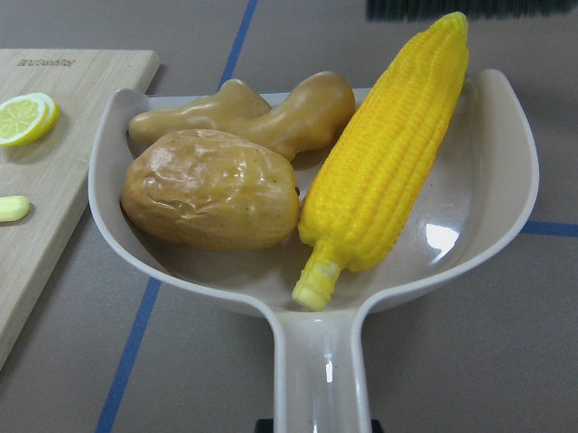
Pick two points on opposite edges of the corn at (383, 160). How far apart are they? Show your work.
Physical span ≈ 4.9 cm
Opposite edges: (340, 138), (424, 181)
Apparent span = √((424 − 340)² + (181 − 138)²) = 94 px
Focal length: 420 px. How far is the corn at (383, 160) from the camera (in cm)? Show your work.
Depth = focal length × physical span ÷ apparent span = 420 × 4.9 ÷ 94 = 21.9 cm
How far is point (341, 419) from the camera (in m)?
0.136
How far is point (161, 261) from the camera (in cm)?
22.1
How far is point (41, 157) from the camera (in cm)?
36.7
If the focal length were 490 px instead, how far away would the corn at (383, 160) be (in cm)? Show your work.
Depth = focal length × physical span ÷ apparent span = 490 × 4.9 ÷ 94 = 25.5 cm
